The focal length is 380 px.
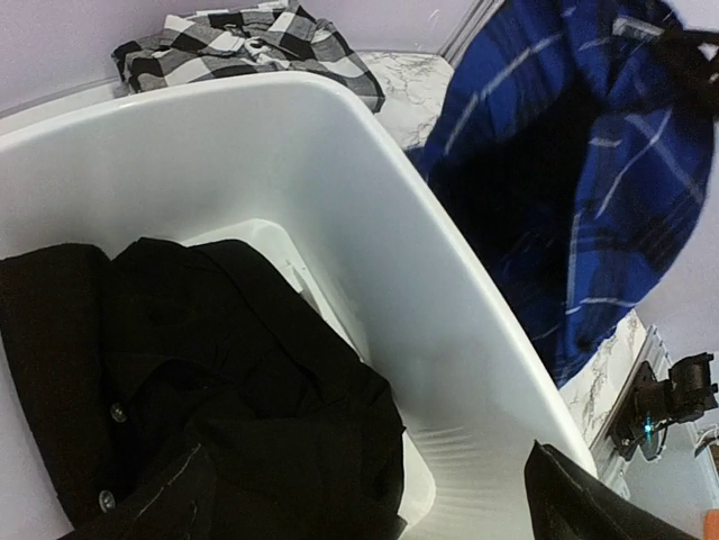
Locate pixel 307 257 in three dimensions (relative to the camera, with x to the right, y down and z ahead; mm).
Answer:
(-52, -18, 327)

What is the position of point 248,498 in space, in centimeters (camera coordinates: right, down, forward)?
(-5.4, 10.1, 14.7)

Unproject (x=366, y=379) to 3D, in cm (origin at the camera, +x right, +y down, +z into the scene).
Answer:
(0.0, 7.9, 28.5)

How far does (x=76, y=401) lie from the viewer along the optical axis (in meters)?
0.143

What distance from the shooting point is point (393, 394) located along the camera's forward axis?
30.2 cm

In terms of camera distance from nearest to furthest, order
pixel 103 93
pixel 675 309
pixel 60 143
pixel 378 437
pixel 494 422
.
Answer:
pixel 60 143
pixel 494 422
pixel 378 437
pixel 103 93
pixel 675 309

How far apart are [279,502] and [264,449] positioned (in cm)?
2.7

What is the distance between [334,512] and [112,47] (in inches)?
20.72

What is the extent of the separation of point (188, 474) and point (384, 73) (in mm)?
638

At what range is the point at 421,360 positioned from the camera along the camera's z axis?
260 millimetres

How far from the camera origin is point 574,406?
0.420m

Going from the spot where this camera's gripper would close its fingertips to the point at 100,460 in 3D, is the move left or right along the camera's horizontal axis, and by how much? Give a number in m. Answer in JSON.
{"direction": "left", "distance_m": 0.129}

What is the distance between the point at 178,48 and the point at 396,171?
0.277 m

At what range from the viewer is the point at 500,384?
0.212 metres

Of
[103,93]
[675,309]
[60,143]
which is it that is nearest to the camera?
[60,143]

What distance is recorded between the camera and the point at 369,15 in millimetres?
535

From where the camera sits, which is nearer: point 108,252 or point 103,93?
point 108,252

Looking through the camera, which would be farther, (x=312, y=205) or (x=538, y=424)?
(x=312, y=205)

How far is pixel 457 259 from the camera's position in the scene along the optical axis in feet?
0.688

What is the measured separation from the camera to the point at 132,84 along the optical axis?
28.4 centimetres

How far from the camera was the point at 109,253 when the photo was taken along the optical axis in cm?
24.2

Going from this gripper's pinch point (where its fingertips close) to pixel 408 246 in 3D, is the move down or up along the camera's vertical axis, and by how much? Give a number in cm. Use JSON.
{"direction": "up", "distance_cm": 7.2}

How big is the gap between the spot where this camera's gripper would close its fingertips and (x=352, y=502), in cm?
9.6

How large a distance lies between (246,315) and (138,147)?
14.2 centimetres

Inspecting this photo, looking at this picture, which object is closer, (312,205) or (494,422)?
(494,422)

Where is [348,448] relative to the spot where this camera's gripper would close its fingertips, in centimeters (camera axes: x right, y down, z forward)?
(-1.0, 3.4, 8.9)
